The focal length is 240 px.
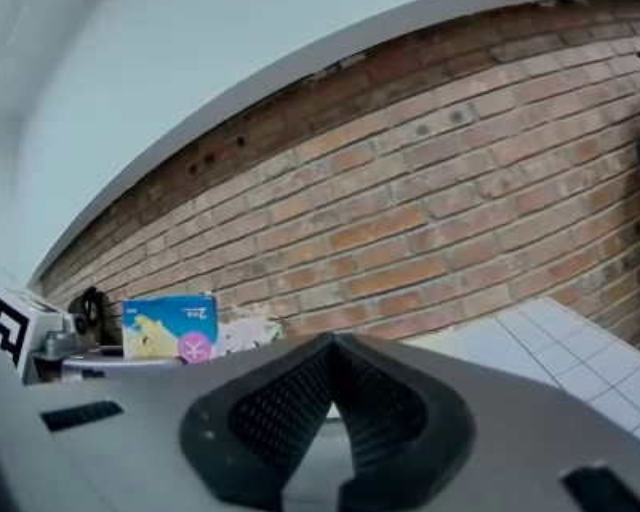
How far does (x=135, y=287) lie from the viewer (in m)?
0.867

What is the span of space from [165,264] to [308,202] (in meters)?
0.578

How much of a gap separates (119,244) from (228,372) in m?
1.165

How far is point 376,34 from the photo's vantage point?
392 mm

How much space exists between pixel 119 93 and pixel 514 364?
1.229m

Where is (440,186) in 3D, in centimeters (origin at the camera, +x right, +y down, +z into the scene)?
(26.7, -14.8, 48.0)

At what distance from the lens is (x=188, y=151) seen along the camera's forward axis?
68.9 centimetres

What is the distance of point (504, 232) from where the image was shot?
0.449m

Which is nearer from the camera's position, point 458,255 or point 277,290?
point 458,255

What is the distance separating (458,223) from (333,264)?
0.992 feet

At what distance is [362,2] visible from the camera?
333mm

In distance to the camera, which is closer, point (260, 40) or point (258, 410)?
point (258, 410)

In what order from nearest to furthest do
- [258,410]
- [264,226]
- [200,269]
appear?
1. [258,410]
2. [264,226]
3. [200,269]

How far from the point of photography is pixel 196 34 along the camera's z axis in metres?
0.448

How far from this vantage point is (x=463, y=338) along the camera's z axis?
463 mm

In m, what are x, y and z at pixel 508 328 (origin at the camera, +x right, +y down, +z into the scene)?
(0.373, 0.158, 0.409)

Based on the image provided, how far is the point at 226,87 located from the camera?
1.489 ft

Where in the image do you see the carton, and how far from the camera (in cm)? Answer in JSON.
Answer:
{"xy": [170, 327], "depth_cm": 19.8}
